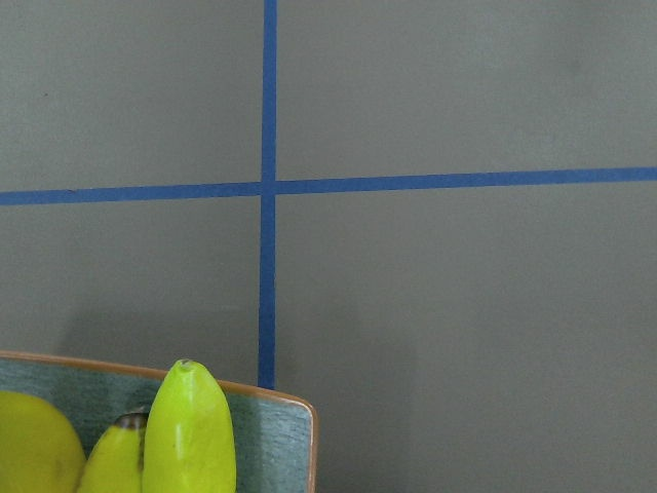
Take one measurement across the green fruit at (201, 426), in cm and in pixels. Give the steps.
Real size ≈ 3.6 cm
Endpoints: (148, 426), (231, 426)
Apparent size = 231 − 148 = 83 px
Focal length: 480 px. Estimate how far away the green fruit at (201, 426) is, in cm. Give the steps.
Depth = focal length × real size / apparent size = 480 × 3.6 / 83 = 20.8 cm
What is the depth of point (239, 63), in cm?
35.6
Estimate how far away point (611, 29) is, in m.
0.358
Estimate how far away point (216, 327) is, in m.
0.299
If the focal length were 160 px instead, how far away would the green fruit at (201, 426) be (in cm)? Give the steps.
Depth = focal length × real size / apparent size = 160 × 3.6 / 83 = 6.9 cm
